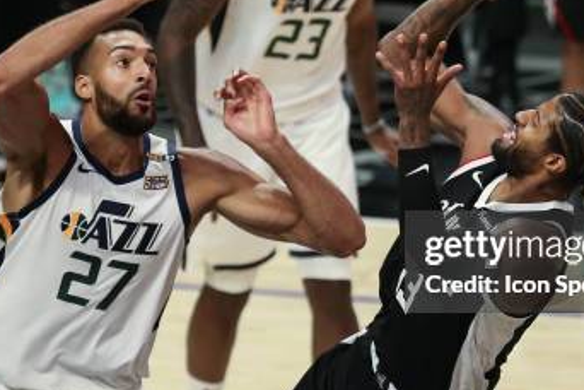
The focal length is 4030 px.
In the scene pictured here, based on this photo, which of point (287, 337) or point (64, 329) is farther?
point (287, 337)

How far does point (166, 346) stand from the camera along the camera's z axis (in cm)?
1476

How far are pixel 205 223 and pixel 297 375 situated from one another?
1673mm

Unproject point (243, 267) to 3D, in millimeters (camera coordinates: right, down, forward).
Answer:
(-153, 229, 12701)

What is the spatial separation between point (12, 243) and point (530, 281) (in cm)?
138

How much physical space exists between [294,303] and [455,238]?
5954 millimetres

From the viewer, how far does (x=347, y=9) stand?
43.8ft

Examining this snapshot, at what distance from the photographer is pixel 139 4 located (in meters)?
9.38

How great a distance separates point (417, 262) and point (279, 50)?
11.4ft

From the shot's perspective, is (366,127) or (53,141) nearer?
(53,141)

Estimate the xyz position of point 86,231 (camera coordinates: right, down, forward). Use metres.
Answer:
(-0.51, 0.09, 9.99)

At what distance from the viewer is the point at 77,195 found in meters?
10.0

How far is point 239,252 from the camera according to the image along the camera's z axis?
41.5ft

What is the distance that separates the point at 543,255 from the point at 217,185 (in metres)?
1.14

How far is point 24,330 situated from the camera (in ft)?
32.8

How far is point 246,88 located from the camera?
32.4 ft

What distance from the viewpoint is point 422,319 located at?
9.77 meters

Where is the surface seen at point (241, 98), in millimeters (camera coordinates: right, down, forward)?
(-123, -236, 9870)

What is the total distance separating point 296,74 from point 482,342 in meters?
3.52

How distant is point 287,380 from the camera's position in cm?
1414

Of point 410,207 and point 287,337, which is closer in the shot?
point 410,207
